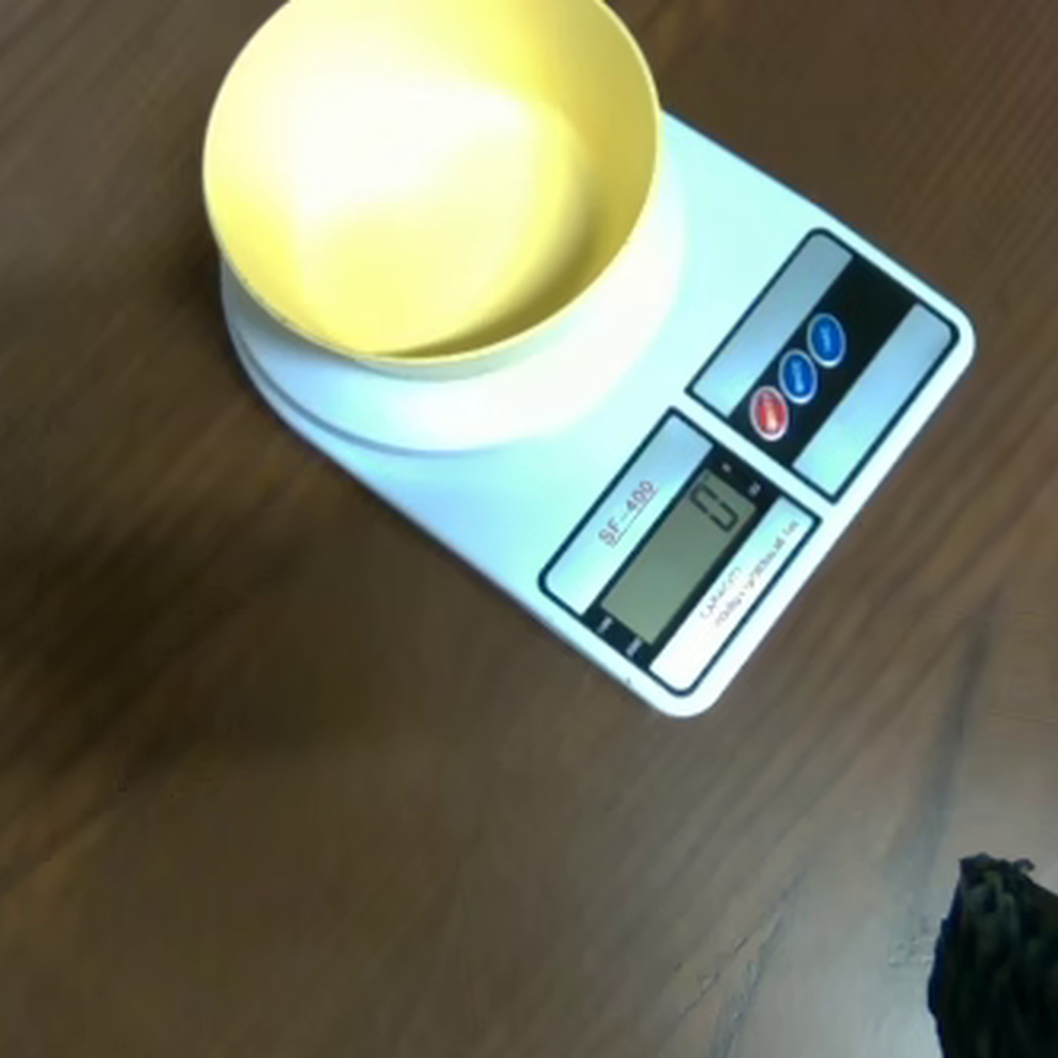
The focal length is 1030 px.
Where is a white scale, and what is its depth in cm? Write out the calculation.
Position in the image: (650, 470)
Edge pixels: (435, 535), (723, 153)
Span in pixels = √((723 - 435)² + (535 - 153)²) = 478 px
Real span ≈ 14.9 cm
Depth = focal length × real span / span in pixels = 1030 × 14.9 / 478 = 32.1 cm
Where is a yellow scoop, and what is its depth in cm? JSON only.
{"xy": [432, 147], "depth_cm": 30.5}
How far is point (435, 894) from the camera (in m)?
0.304
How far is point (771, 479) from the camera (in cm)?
30.2
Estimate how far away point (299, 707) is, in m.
0.320
